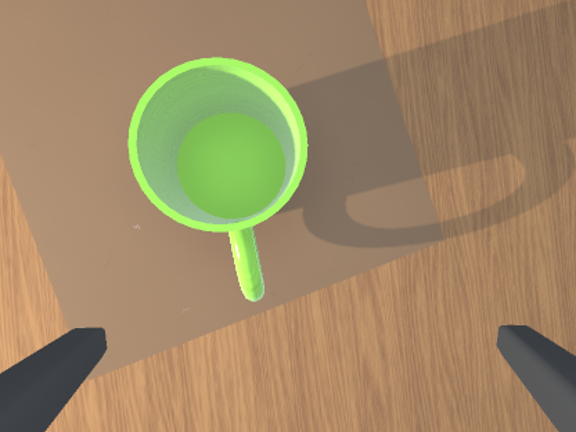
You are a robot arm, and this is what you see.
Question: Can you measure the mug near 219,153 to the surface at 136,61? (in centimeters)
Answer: Approx. 7.1 centimeters.

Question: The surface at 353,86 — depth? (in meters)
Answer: Approx. 0.253 meters.

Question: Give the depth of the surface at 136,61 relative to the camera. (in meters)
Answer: Approx. 0.243 meters.

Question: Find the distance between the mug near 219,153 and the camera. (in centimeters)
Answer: Approx. 24.4 centimeters.

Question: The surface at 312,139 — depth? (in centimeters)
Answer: Approx. 25.2 centimeters.

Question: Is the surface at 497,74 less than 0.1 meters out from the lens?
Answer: No.

